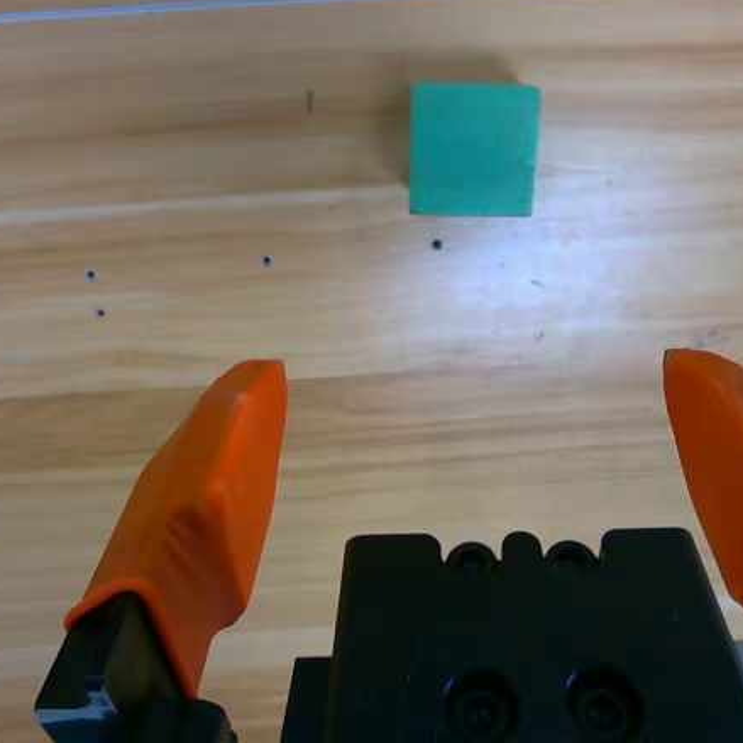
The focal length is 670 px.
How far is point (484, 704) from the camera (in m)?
0.063
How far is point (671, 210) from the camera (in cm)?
26.1
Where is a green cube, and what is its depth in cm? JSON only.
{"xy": [473, 132], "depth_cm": 20.6}
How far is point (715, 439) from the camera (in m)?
0.116
